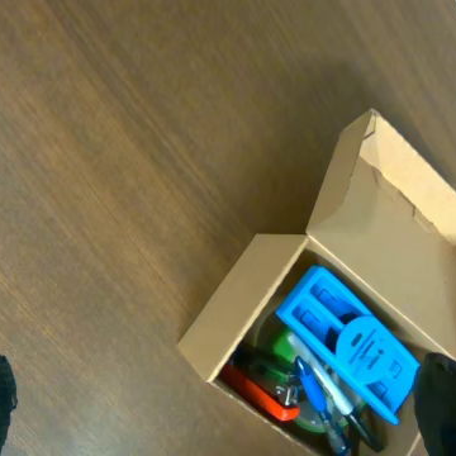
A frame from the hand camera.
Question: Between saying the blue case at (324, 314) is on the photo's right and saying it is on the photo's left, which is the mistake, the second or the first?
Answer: the second

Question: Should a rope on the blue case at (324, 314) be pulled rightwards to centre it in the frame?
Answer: no

